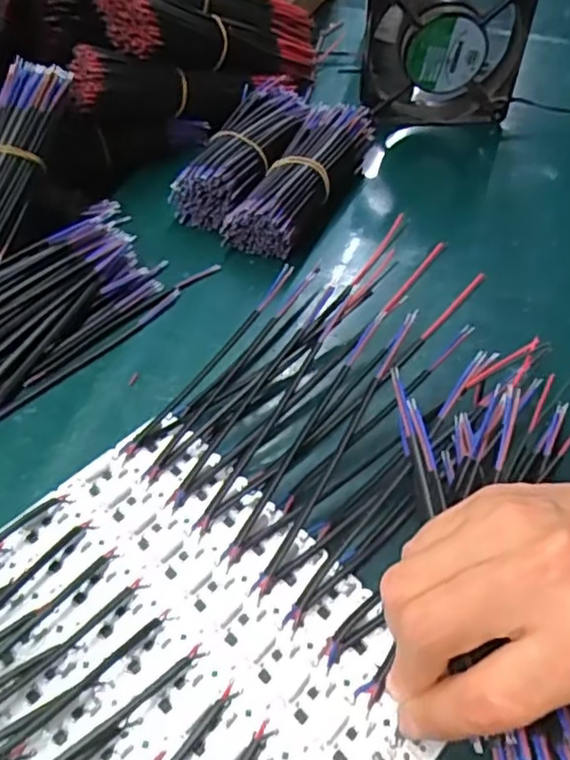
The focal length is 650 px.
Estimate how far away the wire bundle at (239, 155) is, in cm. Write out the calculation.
Edge pixels: (293, 88), (181, 223)
True span ≈ 13.5 cm
Span in pixels = sqrt((293 - 181)^2 + (223 - 88)^2) = 175 px
Distance = focal length * true span / span in pixels = 650 * 13.5 / 175 = 50.1 cm
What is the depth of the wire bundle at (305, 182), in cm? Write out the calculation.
Edge pixels: (362, 107), (247, 254)
True span ≈ 13.6 cm
Span in pixels = sqrt((362 - 247)^2 + (254 - 107)^2) = 187 px
Distance = focal length * true span / span in pixels = 650 * 13.6 / 187 = 47.3 cm
